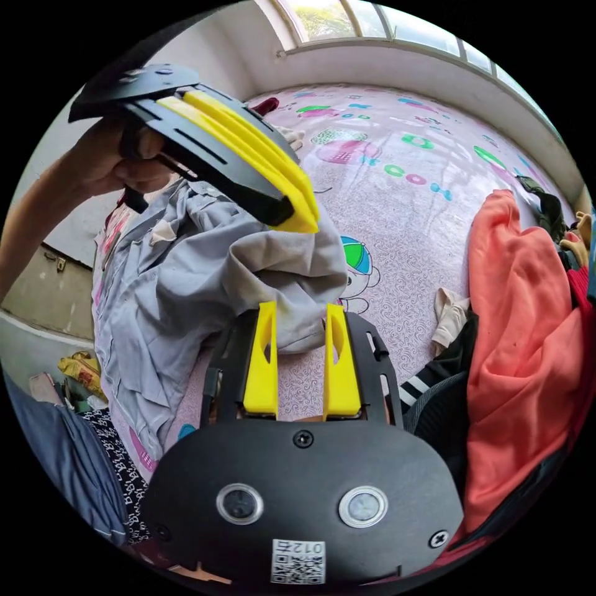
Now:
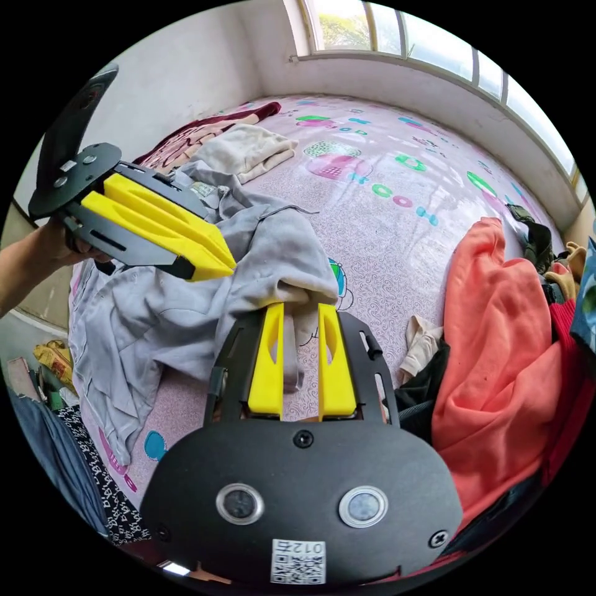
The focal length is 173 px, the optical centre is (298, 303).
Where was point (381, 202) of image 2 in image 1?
[395, 182]
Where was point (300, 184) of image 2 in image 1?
[313, 171]
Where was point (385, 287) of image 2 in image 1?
[409, 262]
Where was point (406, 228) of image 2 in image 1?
[423, 204]
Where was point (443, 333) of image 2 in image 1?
[470, 304]
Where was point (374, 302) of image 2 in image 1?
[401, 277]
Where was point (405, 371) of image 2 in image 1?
[437, 343]
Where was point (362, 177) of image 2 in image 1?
[372, 159]
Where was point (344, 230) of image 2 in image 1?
[362, 210]
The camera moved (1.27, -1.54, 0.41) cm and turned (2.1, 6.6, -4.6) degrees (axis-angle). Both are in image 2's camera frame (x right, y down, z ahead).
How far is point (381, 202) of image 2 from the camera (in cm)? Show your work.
In image 1: (395, 182)
Lens distortion: too large to triangulate
Depth by eye ≈ 28.1 cm
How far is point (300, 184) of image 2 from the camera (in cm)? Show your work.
In image 1: (313, 171)
Lens distortion: too large to triangulate
Depth by eye ≈ 31.9 cm
